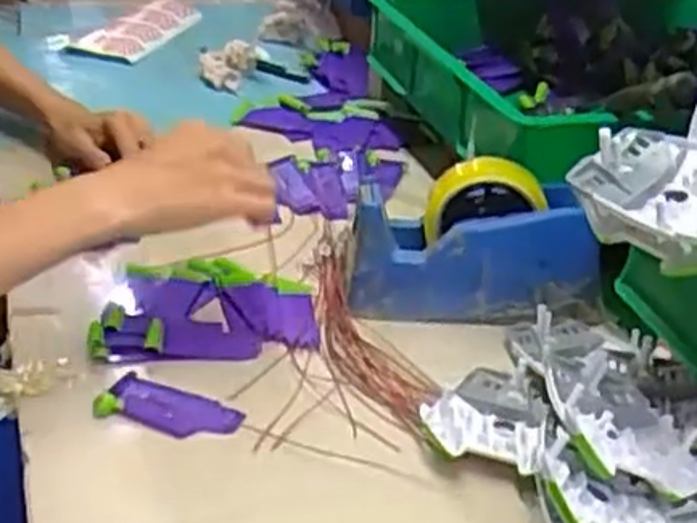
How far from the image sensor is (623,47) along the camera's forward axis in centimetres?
104.0

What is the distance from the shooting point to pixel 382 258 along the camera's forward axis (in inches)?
30.30

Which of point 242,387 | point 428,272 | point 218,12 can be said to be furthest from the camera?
point 218,12

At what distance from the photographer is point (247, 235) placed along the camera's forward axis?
0.866 metres

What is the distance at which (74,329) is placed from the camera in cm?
75.4

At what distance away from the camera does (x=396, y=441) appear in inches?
26.00

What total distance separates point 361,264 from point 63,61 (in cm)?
62.4

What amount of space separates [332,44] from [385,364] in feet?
2.089

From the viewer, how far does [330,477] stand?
2.063ft

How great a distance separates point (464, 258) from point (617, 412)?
0.216m

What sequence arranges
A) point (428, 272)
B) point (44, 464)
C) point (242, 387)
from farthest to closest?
point (428, 272), point (242, 387), point (44, 464)

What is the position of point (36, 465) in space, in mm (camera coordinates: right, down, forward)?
(-186, 124, 628)

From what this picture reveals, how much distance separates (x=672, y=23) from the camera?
1186mm

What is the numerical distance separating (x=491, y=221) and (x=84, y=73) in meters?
0.664

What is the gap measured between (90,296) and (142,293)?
38 mm

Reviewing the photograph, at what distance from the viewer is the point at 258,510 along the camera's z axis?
0.602 meters

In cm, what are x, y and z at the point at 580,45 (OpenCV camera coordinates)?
(26.1, -24.3, 108.6)

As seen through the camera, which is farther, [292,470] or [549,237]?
[549,237]

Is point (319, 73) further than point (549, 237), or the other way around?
point (319, 73)

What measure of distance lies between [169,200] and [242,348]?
0.131m

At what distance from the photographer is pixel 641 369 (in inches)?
26.44

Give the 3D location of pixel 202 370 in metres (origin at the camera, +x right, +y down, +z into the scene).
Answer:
(-0.101, 0.077, 0.713)

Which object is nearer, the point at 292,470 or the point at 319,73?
the point at 292,470
